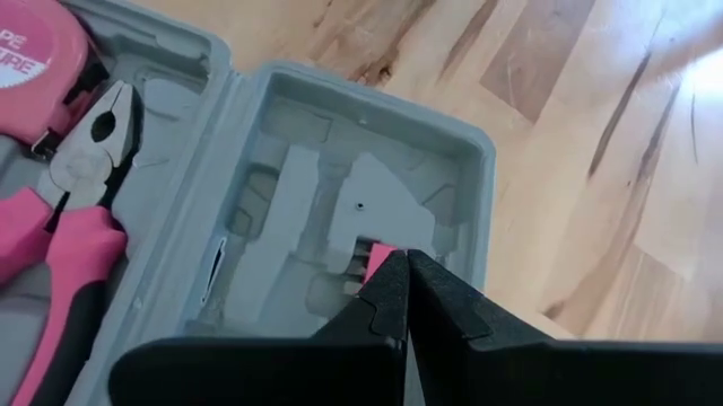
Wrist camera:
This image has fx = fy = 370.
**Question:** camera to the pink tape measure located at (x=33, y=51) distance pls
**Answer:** I'd say 136 millimeters.

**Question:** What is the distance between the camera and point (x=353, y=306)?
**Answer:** About 71 millimeters.

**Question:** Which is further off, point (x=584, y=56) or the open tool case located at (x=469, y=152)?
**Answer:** Point (x=584, y=56), it's more distant.

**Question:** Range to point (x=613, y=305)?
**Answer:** Maybe 203 millimeters.

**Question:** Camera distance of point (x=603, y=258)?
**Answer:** It's about 210 millimeters away.

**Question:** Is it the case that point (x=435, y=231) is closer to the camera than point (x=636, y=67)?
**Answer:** Yes

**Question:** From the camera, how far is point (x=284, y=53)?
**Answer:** That's 195 millimeters.

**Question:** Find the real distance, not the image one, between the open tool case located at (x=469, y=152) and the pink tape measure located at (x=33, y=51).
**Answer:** Best guess: 185 millimeters.

